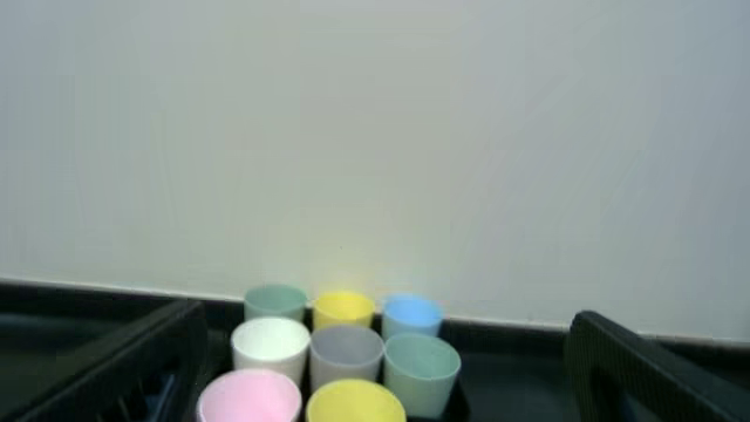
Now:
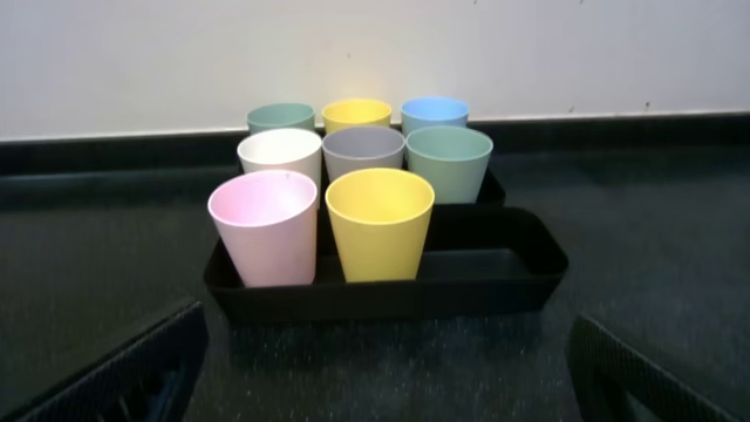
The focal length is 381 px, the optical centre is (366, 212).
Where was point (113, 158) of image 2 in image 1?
[103, 309]
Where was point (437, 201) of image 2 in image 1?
[408, 415]
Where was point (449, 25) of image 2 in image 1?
[430, 239]
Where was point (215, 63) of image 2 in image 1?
[225, 240]
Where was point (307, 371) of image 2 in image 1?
out of view
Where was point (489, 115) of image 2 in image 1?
[461, 313]
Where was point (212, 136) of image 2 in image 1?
[205, 301]
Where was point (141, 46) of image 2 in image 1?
[164, 218]
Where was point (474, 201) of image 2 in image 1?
[440, 415]
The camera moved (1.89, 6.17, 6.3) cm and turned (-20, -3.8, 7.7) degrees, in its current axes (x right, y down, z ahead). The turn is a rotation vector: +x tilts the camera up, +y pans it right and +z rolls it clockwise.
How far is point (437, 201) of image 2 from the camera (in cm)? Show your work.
Same point in image 1: (408, 415)
Lens distortion: small
Corrected for the turn = (408, 415) rotated by (20, 3.8, -7.7) degrees = (444, 259)
Parallax in y = 259 − 201 = 58 px
Pixels from centre = 259 − 212 = 47 px
Depth = (focal length × move down − pixels from centre × move ahead) ÷ parallax = (381 × 6.17 − 47 × 6.3) ÷ 58 = (2350.77 − 296.1) ÷ 58 = 2054.67 ÷ 58 = 35.4 cm
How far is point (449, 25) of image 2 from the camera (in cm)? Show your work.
Same point in image 1: (430, 239)
Lens distortion: small
Corrected for the turn = (430, 239) rotated by (20, 3.8, -7.7) degrees = (454, 92)
Parallax in y = 92 − 25 = 67 px
Pixels from centre = 92 − 212 = -120 px
Depth = (focal length × move down − pixels from centre × move ahead) ÷ parallax = (381 × 6.17 − (-120) × 6.3) ÷ 67 = (2350.77 − (-756)) ÷ 67 = 3106.77 ÷ 67 = 46.4 cm
